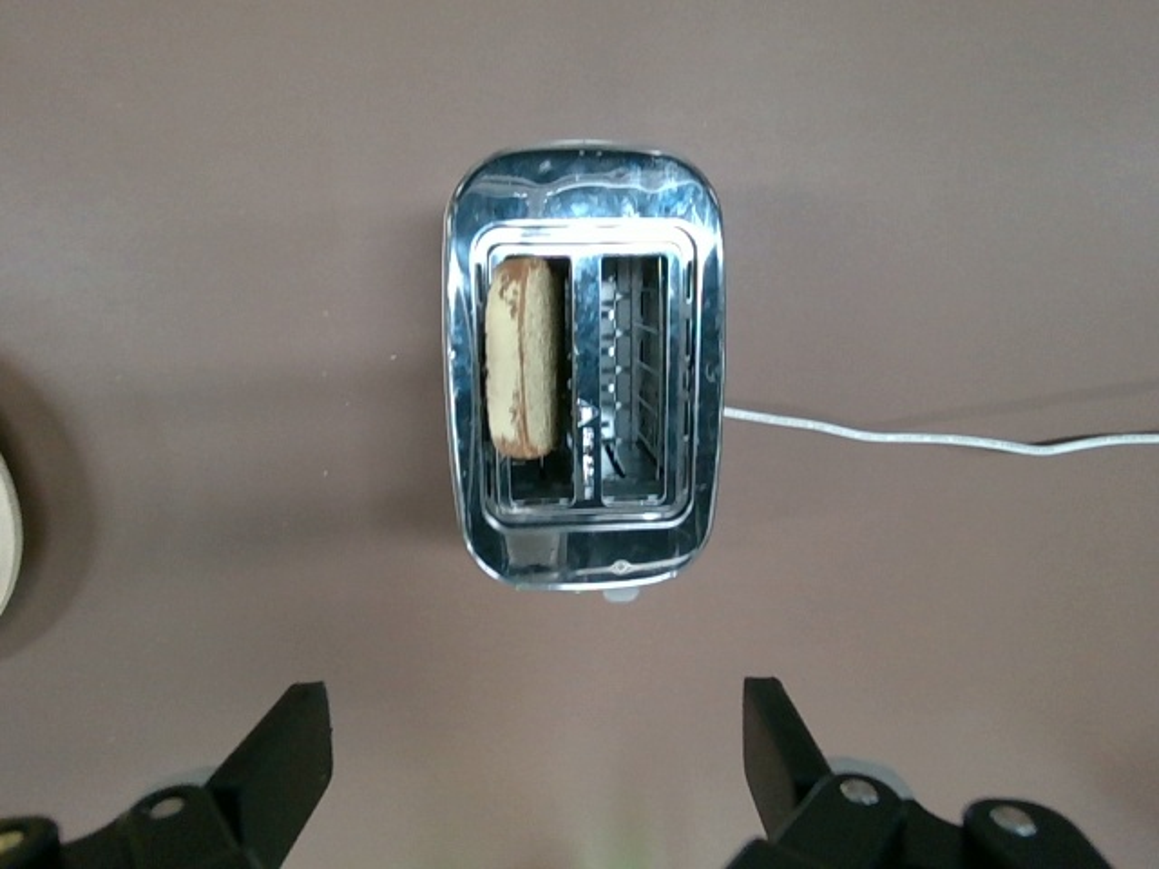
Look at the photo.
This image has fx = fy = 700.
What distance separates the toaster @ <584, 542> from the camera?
40.0 centimetres.
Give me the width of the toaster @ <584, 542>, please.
It measures about 15.4 centimetres.
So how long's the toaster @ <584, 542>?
Roughly 24.3 centimetres.
